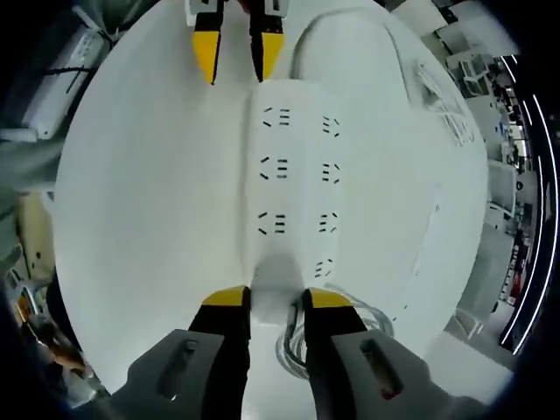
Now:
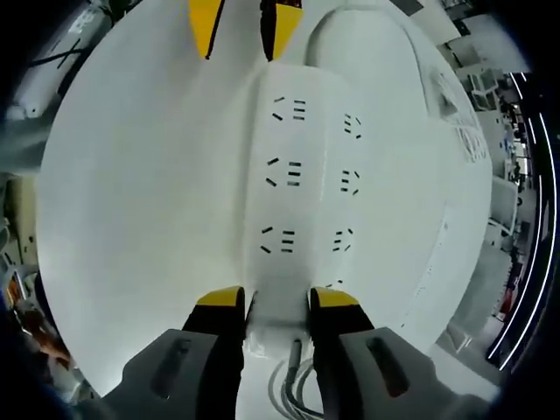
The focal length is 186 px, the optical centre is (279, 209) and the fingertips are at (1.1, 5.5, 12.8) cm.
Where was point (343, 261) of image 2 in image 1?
[330, 241]
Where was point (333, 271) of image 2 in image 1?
[322, 251]
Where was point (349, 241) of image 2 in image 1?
[334, 223]
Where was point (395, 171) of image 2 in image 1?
[376, 161]
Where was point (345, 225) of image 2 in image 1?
[329, 209]
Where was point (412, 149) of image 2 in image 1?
[393, 139]
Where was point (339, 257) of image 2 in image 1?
[326, 238]
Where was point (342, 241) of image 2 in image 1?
[327, 223]
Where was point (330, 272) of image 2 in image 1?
[319, 251]
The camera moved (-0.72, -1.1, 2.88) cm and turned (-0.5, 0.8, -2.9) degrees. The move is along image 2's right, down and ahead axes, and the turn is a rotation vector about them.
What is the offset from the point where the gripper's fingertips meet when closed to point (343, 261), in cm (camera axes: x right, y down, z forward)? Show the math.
Match in image 1: (330, 241)
Lens distortion: too large to triangulate
Depth by eye ≈ 14.3 cm
Right of the camera ≈ 5.3 cm
Down from the camera ≈ 4.3 cm
From the fingertips = (right, down, depth) − fingertips = (5.3, 4.3, 14.3) − (1.1, 5.5, 12.8) = (4.2, -1.2, 1.5) cm
Is that point where the fingertips would close? no
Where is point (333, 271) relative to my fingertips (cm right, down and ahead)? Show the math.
Match in image 1: (322, 251)
Lens distortion: too large to triangulate
Depth by eye ≈ 13.7 cm
Right of the camera ≈ 4.3 cm
Down from the camera ≈ 4.9 cm
From the fingertips = (right, down, depth) − fingertips = (4.3, 4.9, 13.7) − (1.1, 5.5, 12.8) = (3.2, -0.6, 0.9) cm
Is that point where the fingertips would close? maybe
